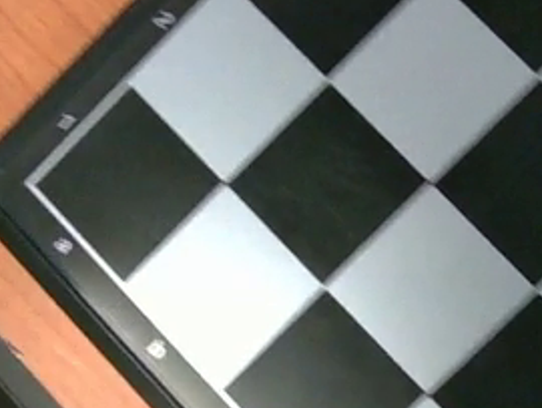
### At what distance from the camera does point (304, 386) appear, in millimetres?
166 millimetres.

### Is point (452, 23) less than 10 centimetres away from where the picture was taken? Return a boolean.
False

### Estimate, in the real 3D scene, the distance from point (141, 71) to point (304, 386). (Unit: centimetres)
8 centimetres.

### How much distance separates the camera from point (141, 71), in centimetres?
18 centimetres.

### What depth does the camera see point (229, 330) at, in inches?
7 inches.

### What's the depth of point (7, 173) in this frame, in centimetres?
19 centimetres.

